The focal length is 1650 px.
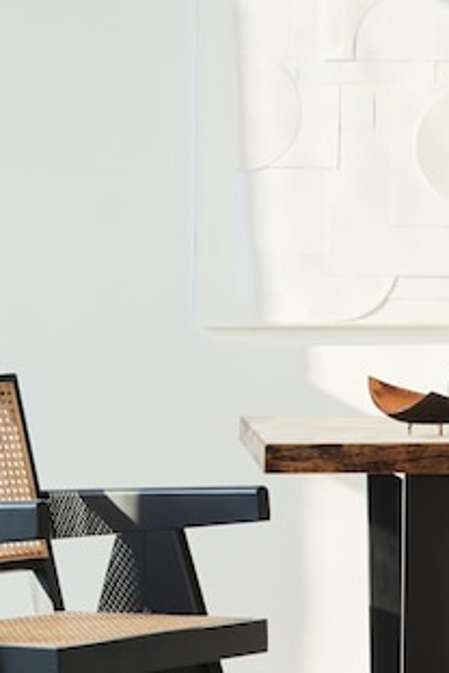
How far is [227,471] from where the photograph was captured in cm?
380

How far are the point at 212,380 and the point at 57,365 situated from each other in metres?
0.36

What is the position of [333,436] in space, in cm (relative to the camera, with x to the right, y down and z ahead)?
(16, 14, 235)

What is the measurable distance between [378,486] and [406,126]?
1388mm

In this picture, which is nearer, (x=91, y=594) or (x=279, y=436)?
(x=279, y=436)

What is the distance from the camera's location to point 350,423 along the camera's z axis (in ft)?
8.80

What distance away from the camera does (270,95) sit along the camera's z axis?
12.4 ft

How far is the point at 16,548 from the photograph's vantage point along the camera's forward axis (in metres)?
2.83

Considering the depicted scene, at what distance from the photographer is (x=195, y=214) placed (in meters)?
3.78

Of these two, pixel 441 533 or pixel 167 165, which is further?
pixel 167 165

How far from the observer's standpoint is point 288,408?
382 cm

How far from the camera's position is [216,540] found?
3809 mm

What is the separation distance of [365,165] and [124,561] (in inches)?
56.4

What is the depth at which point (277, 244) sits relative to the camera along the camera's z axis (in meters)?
3.79

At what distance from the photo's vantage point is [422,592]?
7.42ft

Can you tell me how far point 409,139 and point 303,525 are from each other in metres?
0.92

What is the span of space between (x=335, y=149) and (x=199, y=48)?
1.27ft

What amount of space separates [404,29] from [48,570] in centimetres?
162

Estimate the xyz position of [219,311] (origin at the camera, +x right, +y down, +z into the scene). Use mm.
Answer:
(-13, -57, 3785)

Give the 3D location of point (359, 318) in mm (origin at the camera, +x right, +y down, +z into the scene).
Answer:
(309, -42, 3799)

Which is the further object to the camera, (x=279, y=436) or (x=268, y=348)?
(x=268, y=348)
